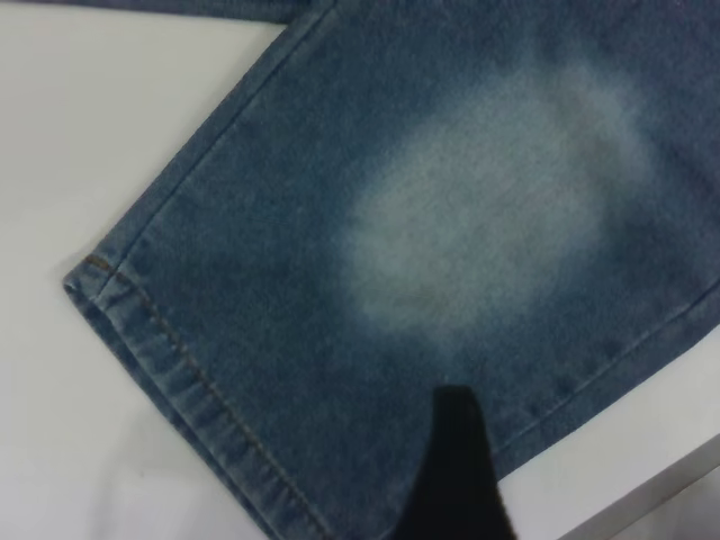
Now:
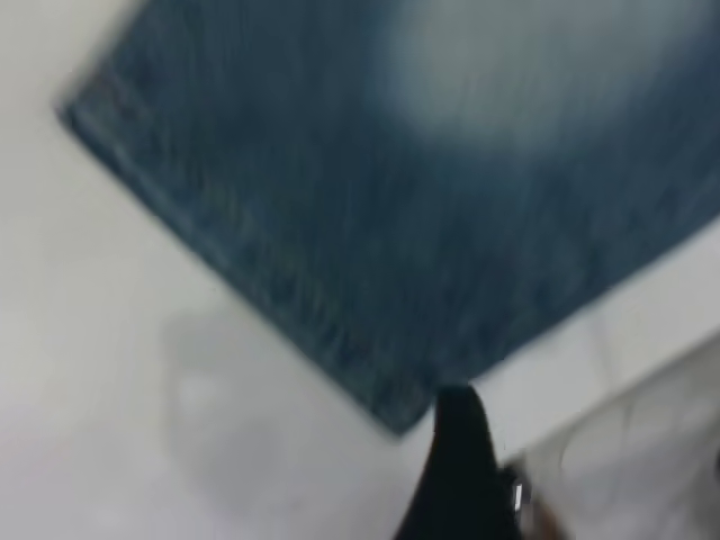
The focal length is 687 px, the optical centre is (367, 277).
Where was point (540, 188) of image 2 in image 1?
[472, 386]
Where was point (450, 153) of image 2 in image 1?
[403, 349]
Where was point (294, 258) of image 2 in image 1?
[264, 421]
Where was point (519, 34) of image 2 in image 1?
[463, 266]
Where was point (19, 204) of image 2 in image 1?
[41, 351]
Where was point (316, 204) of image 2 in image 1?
[290, 377]
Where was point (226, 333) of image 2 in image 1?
[195, 481]
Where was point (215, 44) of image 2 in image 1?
[229, 245]
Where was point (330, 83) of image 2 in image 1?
[314, 284]
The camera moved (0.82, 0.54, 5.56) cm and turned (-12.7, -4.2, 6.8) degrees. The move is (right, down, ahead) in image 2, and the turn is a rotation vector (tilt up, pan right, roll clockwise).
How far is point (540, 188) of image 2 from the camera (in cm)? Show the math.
In image 1: (472, 386)
Lens distortion: small
Without the rotation = (472, 386) rotated by (12.7, 4.2, -6.8) degrees = (526, 217)
Shift in y = 217 − 188 = 29 px
Pixels from centre = 217 − 277 = -60 px
Depth = (focal length × move down − pixels from centre × move ahead) ÷ shift = (687 × 0.54 − (-60) × 5.56) ÷ 29 = (370.98 − (-333.6)) ÷ 29 = 704.58 ÷ 29 = 24.3 cm
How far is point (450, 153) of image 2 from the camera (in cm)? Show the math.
In image 1: (403, 349)
Lens distortion: small
Without the rotation = (403, 349) rotated by (12.7, 4.2, -6.8) degrees = (453, 188)
Shift in y = 188 − 153 = 35 px
Pixels from centre = 188 − 277 = -89 px
Depth = (focal length × move down − pixels from centre × move ahead) ÷ shift = (687 × 0.54 − (-89) × 5.56) ÷ 35 = (370.98 − (-494.84)) ÷ 35 = 865.82 ÷ 35 = 24.7 cm
